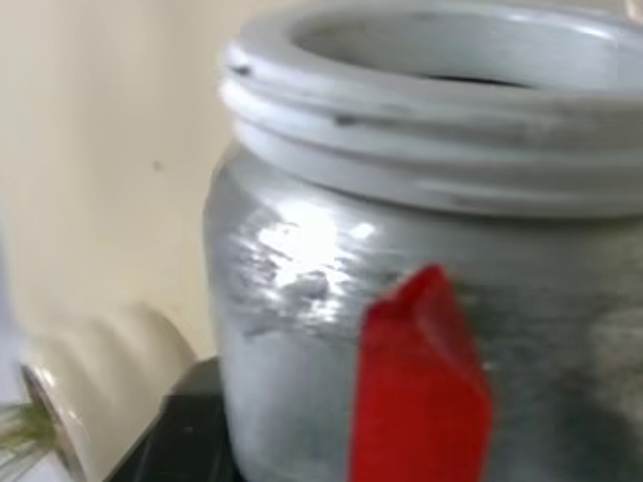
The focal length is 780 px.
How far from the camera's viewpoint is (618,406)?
0.055 metres

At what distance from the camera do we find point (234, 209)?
0.208 feet

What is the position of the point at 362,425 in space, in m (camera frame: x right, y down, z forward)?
(0.003, 0.013, 0.055)

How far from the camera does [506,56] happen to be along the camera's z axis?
7.2cm

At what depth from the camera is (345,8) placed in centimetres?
7.2

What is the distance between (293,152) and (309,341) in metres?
0.014

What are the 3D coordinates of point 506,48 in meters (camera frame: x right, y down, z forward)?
(0.017, -0.017, 0.072)

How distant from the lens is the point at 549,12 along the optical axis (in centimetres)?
7.1

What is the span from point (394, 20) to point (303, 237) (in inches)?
1.02

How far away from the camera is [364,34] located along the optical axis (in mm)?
72

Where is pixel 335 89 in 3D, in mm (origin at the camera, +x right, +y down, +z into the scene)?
(1, -10, 55)

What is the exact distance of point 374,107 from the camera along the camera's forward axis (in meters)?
0.054

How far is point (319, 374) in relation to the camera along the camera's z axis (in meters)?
0.057

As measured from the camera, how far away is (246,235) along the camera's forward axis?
0.061 m

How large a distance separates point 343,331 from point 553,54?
0.034m
